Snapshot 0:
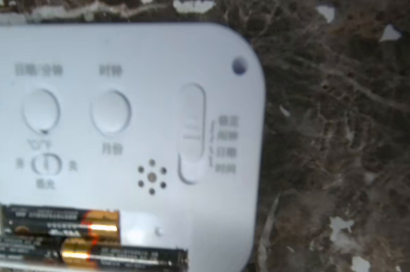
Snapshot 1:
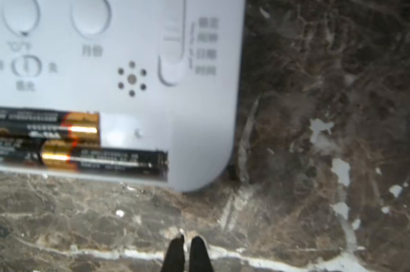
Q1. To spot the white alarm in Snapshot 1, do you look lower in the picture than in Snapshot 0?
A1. no

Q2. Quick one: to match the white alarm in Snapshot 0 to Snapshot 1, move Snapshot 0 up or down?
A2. up

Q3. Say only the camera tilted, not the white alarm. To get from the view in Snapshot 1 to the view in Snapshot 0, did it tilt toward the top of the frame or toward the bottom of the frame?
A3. toward the top of the frame

